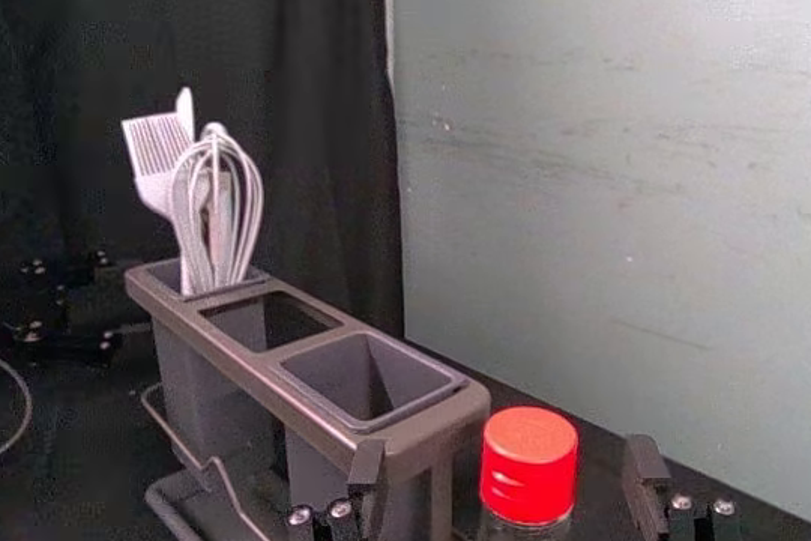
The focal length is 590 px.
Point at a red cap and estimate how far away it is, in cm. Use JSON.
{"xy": [530, 444], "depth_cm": 17.7}
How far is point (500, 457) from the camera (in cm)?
17.3
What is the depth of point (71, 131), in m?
0.771
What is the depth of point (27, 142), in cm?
71.9
